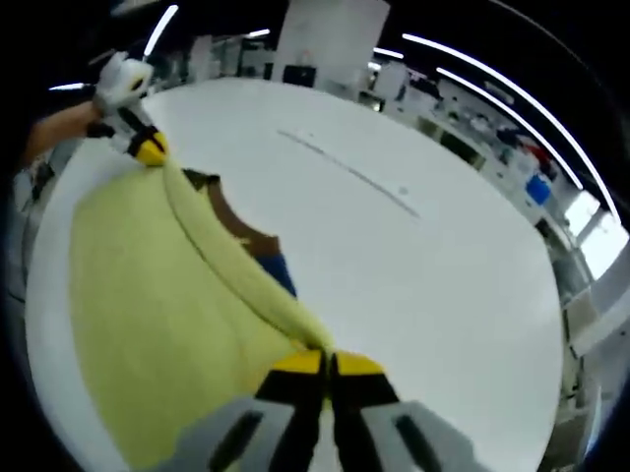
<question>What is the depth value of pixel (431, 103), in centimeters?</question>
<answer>154.8 cm</answer>
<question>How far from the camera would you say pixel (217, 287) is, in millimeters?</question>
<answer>124 mm</answer>
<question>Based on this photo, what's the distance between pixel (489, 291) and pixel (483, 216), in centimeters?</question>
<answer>21.7 cm</answer>
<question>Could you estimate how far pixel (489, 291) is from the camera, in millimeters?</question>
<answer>197 mm</answer>
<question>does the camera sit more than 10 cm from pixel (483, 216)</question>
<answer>Yes</answer>
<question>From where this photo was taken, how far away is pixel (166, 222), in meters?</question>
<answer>0.143 m</answer>
